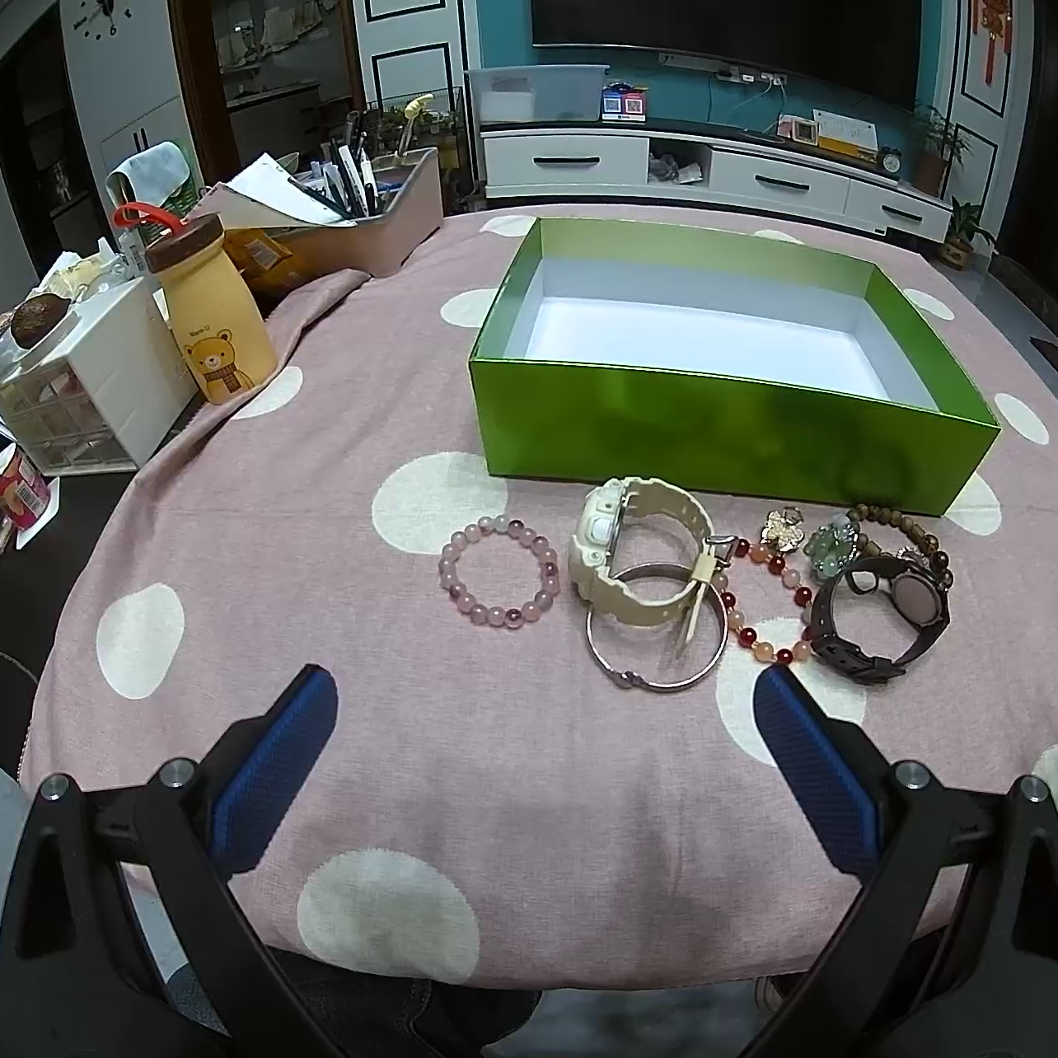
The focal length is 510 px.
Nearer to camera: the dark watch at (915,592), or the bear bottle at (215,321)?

the dark watch

